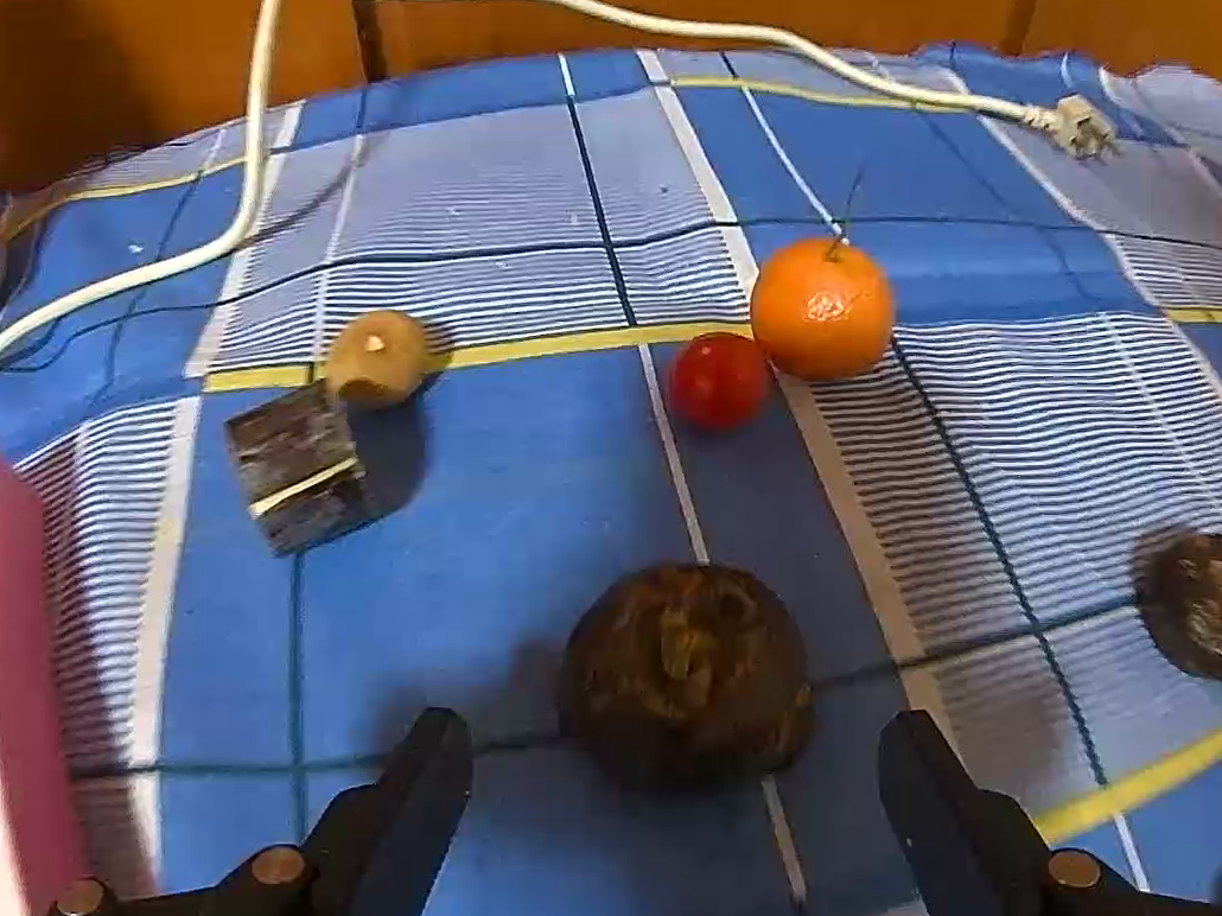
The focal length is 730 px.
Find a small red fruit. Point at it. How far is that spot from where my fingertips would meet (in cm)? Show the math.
Where the fingertips would meet: pixel (672, 714), depth ≈ 13.1 cm
Small red fruit: pixel (718, 380), depth ≈ 17.4 cm
Ahead = object depth - fingertip depth = 17.4 - 13.1 = 4.3 cm
Right of the fingertips ≈ 1.1 cm
Down from the fingertips ≈ -7.0 cm
Distance = sqrt(ahead^2 + right^2 + down^2) = sqrt(4.3^2 + 1.1^2 + (-7.0)^2) = 8.3 cm
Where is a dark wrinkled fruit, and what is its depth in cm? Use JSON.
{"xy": [686, 688], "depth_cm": 12.5}
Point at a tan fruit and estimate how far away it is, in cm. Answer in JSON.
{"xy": [375, 357], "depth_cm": 16.8}
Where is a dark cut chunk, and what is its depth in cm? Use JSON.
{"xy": [298, 469], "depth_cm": 13.5}
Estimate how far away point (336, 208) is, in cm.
23.0
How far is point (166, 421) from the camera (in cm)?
16.7
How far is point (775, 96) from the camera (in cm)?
28.5
